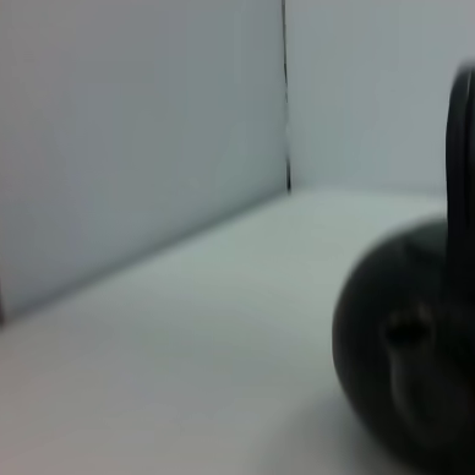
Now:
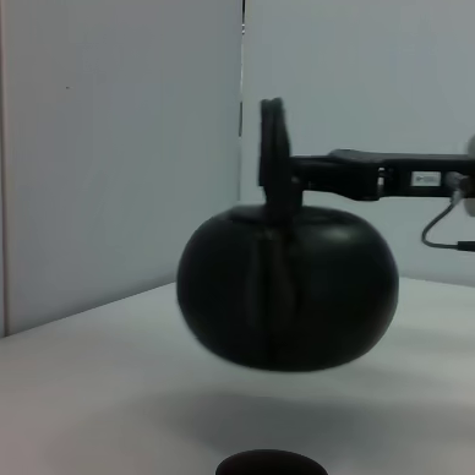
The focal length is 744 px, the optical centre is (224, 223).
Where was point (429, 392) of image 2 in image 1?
out of view
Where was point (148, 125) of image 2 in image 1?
[166, 31]
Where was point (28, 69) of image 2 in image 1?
out of view
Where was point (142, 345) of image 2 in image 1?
[177, 329]
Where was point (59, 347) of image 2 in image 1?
[67, 338]
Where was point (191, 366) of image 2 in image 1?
[244, 362]
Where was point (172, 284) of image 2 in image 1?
[214, 234]
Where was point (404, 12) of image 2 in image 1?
out of view
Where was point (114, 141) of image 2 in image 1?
[122, 56]
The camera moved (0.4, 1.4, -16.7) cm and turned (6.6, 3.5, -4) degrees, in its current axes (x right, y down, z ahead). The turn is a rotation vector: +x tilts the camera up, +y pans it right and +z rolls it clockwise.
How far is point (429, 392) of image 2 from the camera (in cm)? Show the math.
Match in image 1: out of view, so can't triangulate
Estimated depth ~ 51.9 cm
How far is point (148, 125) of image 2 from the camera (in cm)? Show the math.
Match in image 1: (166, 31)
Lens distortion: small
With the camera's turn undone = (166, 31) rotated by (-6.6, -3.5, 4) degrees = (132, 114)
Shift in x = 132 - 148 = -16 px
Pixels from centre = 132 - 224 = -92 px
Depth = (focal length * move right - pixels from centre * move ahead) / shift = (744 * 0.4 - (-92) * (-16.7)) / (-16) = (297.6 - 1536.4) / (-16) = -1238.8 / (-16) = 77.4 cm
